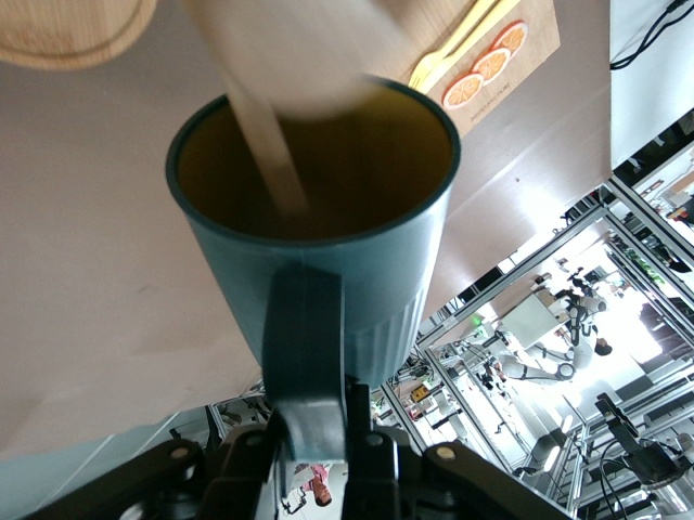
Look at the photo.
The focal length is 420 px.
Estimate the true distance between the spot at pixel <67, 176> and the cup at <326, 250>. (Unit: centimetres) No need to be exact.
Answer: 38 cm.
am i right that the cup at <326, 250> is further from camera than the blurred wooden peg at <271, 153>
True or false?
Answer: False.
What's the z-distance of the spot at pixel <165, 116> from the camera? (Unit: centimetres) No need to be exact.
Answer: 37 cm.
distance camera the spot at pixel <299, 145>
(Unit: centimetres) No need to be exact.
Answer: 14 cm.
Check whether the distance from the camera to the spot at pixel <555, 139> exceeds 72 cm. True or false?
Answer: True.
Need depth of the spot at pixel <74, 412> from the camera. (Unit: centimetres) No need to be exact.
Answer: 73 cm.
